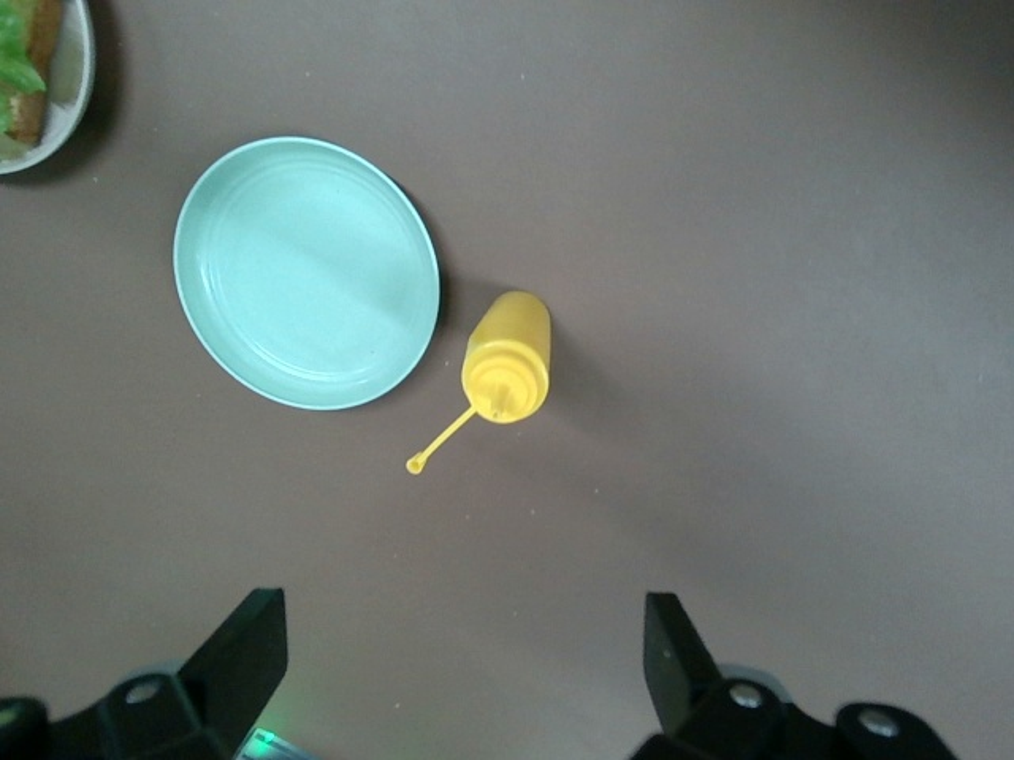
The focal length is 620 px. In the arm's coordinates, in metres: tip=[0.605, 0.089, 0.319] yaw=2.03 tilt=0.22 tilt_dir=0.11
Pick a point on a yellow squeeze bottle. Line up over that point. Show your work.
Yellow squeeze bottle: at (504, 371)
Spot straight below the gripper: (511, 393)
Error right in the image ≈ -0.003 m
Error up in the image ≈ 0.012 m
Image right, in the arm's axes = (cos(yaw), sin(yaw)) = (cos(2.03), sin(2.03)) = (-0.443, 0.896)
Image up, in the arm's axes = (-sin(yaw), cos(yaw)) = (-0.896, -0.443)
Move = error right × image right + error up × image up = -0.003 × (-0.443, 0.896) + 0.012 × (-0.896, -0.443) = (-0.009, -0.008) m
New position = tip + move = (0.605, 0.089) + (-0.009, -0.008) = (0.596, 0.081) m
Distance to move = √((-0.009)² + (-0.008)²) = 0.012 m
Already lined up (within 0.02 m)? 0.012 < 0.02, so yes
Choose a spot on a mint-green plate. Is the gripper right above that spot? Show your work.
Mint-green plate: at (304, 260)
Spot straight below the gripper: (511, 393)
Error right in the image ≈ -0.164 m
Error up in the image ≈ 0.051 m
Image right, in the arm's axes = (cos(yaw), sin(yaw)) = (cos(2.03), sin(2.03)) = (-0.443, 0.896)
Image up, in the arm's axes = (-sin(yaw), cos(yaw)) = (-0.896, -0.443)
Move = error right × image right + error up × image up = -0.164 × (-0.443, 0.896) + 0.051 × (-0.896, -0.443) = (0.027, -0.170) m
New position = tip + move = (0.605, 0.089) + (0.027, -0.170) = (0.632, -0.081) m
Distance to move = √(0.027² + (-0.170)²) = 0.172 m
Lined up (within 0.02 m)? 0.172 ≥ 0.02, so no
